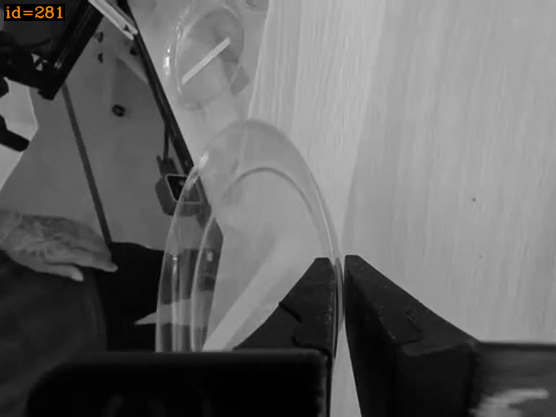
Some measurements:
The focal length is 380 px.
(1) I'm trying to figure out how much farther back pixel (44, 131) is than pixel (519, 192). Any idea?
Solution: approximately 280.7 cm
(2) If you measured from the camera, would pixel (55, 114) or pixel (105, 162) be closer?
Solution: pixel (105, 162)
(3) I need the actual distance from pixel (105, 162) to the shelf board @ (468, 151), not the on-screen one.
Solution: approximately 252.9 cm
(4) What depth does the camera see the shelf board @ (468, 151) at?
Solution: approximately 16.9 cm
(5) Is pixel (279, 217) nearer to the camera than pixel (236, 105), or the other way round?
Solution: pixel (279, 217)
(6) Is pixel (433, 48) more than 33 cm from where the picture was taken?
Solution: no
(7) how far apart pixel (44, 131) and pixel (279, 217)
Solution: approximately 336.2 cm
